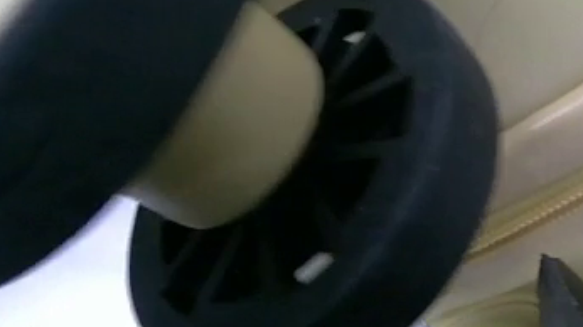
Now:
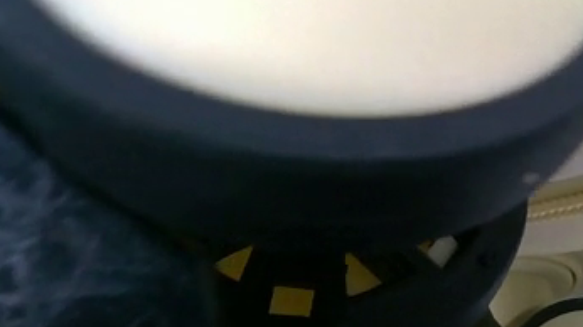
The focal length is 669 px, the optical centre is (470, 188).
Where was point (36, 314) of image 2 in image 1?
out of view
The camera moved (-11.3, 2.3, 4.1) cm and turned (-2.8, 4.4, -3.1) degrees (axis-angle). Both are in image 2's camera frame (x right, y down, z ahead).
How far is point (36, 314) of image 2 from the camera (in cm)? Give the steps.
Same point in image 1: out of view, so can't triangulate
Depth: about 4.6 cm
